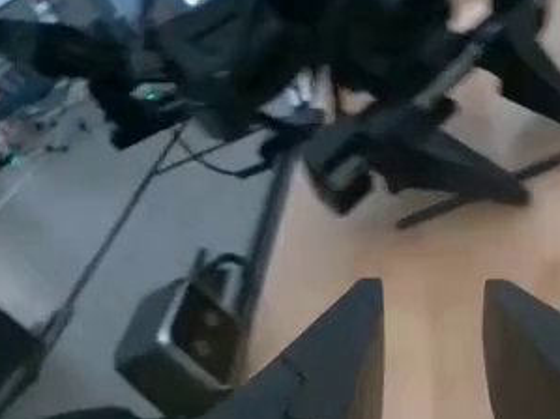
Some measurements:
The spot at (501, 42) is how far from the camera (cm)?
32.1 centimeters

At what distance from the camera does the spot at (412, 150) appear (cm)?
30.8 centimeters

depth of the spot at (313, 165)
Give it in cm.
31.3 centimeters

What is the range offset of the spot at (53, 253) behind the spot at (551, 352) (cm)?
311.1 centimeters

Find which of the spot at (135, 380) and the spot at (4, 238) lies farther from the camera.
the spot at (4, 238)

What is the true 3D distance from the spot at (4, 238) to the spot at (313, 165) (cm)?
380.5 centimeters

